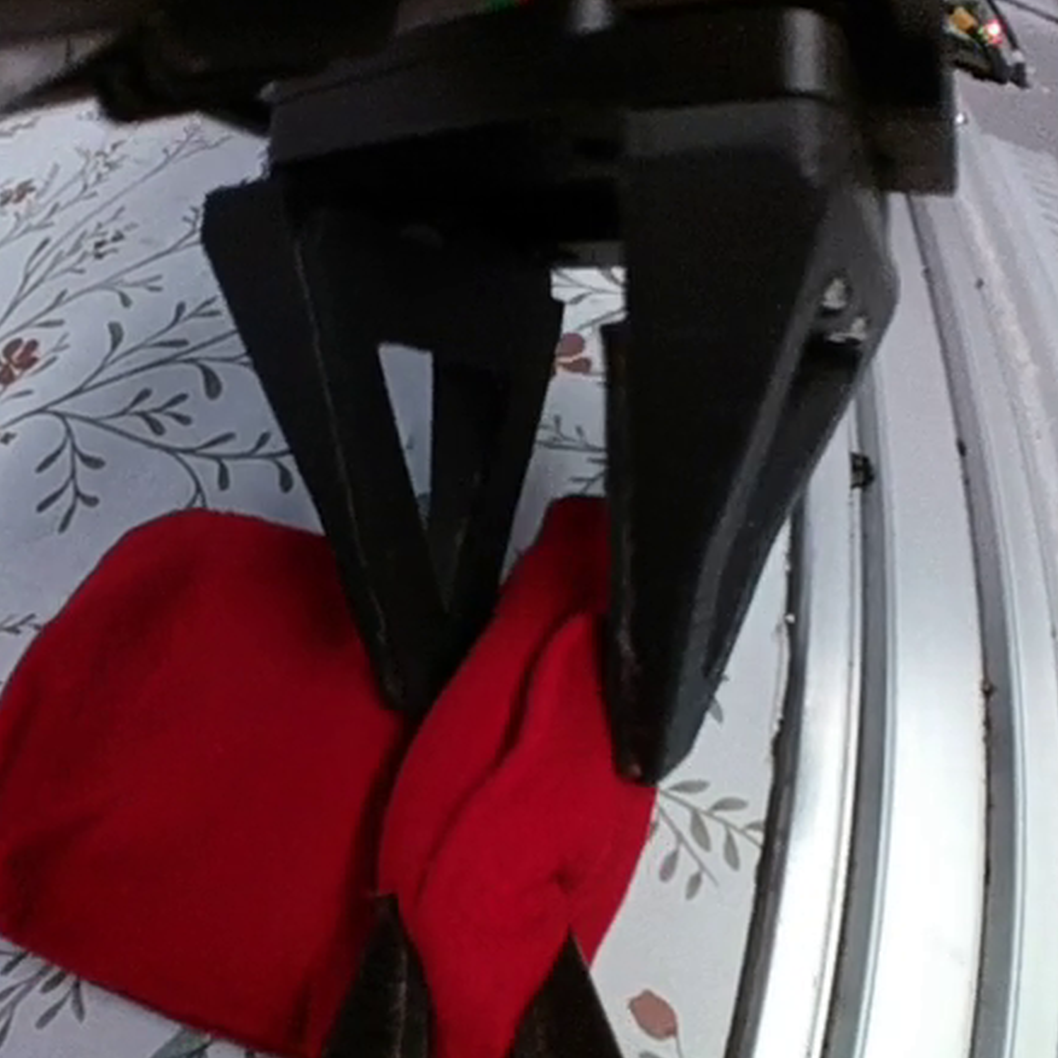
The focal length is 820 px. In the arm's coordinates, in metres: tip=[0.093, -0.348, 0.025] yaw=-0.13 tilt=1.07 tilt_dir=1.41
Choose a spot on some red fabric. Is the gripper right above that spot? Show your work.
Red fabric: at (182, 807)
Where the gripper would land: (471, 942)
Offset right in the picture ~ -0.044 m
Offset up in the picture ~ 0.021 m
Picture right, in the arm's axes = (cos(yaw), sin(yaw)) = (cos(-0.13), sin(-0.13)) = (0.992, -0.130)
Picture up, in the arm's axes = (-sin(yaw), cos(yaw)) = (0.130, 0.992)
Move = offset right * picture right + offset up * picture up = -0.044 * (0.992, -0.130) + 0.021 * (0.130, 0.992) = (-0.041, 0.027) m
Target = tip + move = (0.093, -0.348) + (-0.041, 0.027) = (0.052, -0.321) m
Length of the move = sqrt((-0.041)**2 + 0.027**2) = 0.049 m
Lined up (within 0.02 m)? 0.049 >= 0.02, so no
